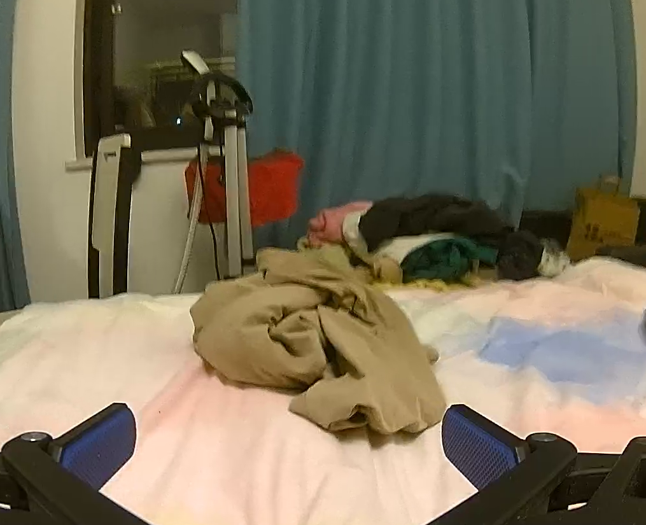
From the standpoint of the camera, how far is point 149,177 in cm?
182.7

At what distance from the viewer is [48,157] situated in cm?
175.0

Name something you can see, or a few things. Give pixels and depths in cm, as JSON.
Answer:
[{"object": "bed", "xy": [223, 462], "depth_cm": 33.3}]

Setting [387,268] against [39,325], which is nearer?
[39,325]

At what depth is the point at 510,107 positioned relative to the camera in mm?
1828

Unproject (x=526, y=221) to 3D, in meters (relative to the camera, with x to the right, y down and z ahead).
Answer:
(0.888, -0.185, 1.934)

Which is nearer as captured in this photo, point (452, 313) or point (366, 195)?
point (452, 313)

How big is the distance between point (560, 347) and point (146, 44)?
78.75 inches

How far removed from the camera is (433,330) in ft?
2.095

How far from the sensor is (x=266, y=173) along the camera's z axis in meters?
1.419

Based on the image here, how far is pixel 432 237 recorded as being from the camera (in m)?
1.441

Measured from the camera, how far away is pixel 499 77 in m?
1.807

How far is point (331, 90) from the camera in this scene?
1.748 meters

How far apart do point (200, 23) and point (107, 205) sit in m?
1.032

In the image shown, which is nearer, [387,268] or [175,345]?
[175,345]

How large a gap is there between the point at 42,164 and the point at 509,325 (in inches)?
75.03

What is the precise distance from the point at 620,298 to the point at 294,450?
0.678 m

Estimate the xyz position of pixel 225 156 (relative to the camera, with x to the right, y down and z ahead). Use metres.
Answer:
(-0.256, -0.284, 1.229)
